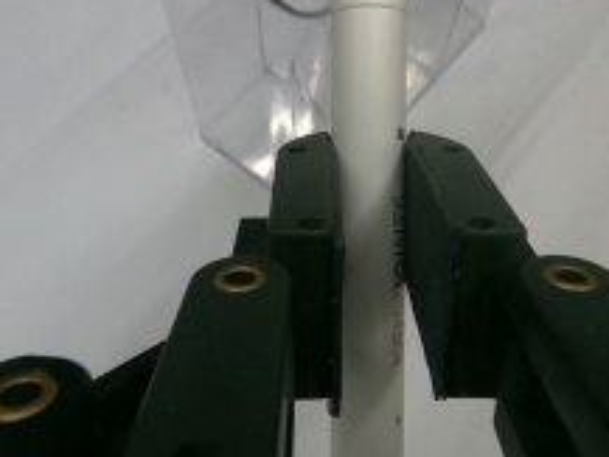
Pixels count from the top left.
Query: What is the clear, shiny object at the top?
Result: It is a transparent plastic container with angled sides.
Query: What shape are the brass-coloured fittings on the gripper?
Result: Round rings
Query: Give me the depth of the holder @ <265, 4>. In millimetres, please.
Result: That's 144 millimeters.
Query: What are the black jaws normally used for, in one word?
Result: Gripping
